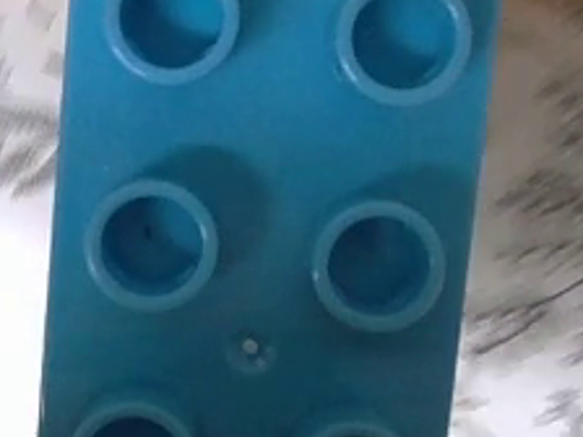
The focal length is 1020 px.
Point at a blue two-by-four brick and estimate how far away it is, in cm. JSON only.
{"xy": [279, 94], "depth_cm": 7.1}
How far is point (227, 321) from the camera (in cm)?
7.3
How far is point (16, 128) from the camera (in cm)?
18.2
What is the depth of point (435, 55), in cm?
7.1
